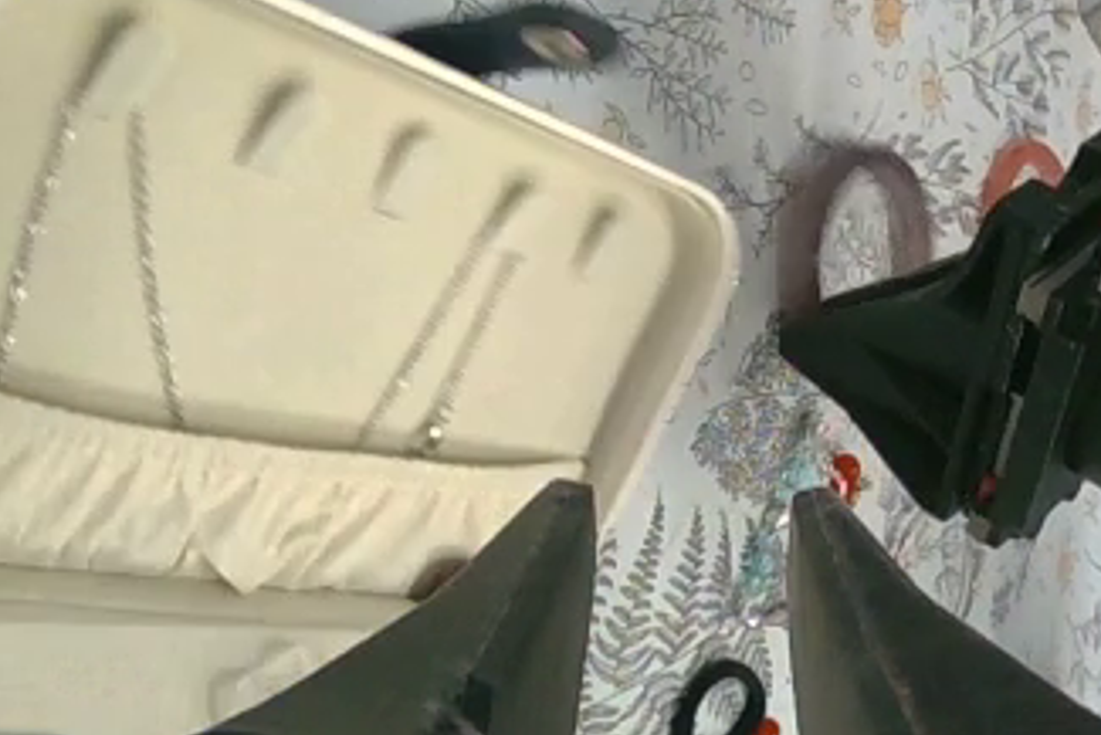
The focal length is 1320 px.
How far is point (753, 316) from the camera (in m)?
0.398
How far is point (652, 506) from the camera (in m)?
0.368
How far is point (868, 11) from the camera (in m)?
0.441
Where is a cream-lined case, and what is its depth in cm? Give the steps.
Location: (211, 309)
Endpoints: (109, 617), (374, 34)
Size in pixels = √((374 − 109)² + (617 − 34)²) = 640 px
Physical size ≈ 11.1 cm
Distance = focal length × physical size / size in pixels = 1320 × 11.1 / 640 = 22.9 cm
